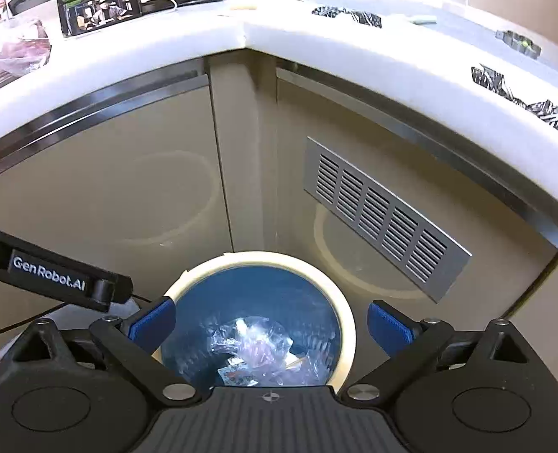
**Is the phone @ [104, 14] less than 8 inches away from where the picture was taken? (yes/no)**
no

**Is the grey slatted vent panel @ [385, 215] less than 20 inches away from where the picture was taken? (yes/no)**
yes

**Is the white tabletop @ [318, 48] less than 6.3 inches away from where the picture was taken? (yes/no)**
no

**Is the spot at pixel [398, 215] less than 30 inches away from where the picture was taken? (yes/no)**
yes

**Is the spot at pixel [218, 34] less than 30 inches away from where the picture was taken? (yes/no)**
yes

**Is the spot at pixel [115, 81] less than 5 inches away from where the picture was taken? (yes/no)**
no

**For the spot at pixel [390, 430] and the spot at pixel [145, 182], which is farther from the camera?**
spot at pixel [145, 182]

